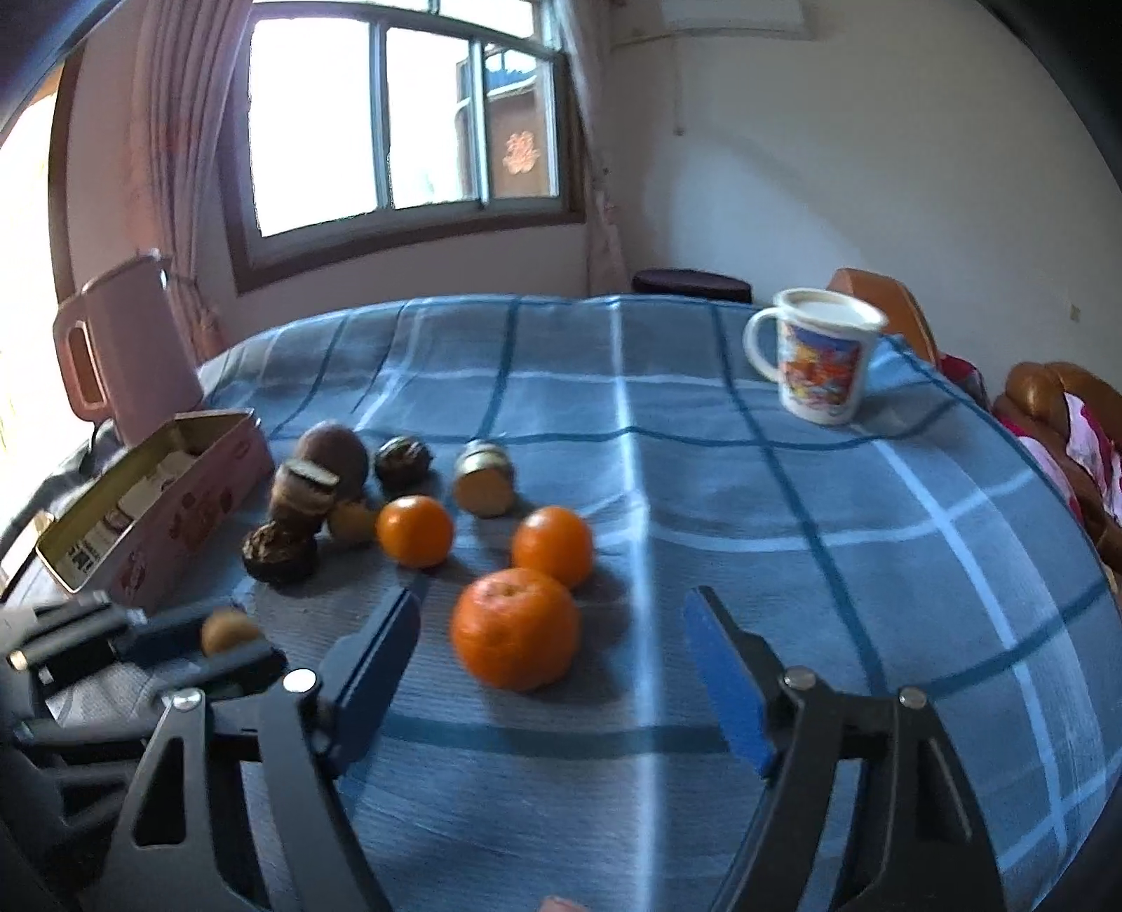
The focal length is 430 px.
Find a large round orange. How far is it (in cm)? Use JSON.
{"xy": [516, 621], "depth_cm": 13.7}
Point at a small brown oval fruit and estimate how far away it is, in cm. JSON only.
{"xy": [228, 628], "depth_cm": 11.1}
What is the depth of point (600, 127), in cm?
175.6
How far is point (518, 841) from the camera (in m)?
0.099
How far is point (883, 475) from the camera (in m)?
0.234
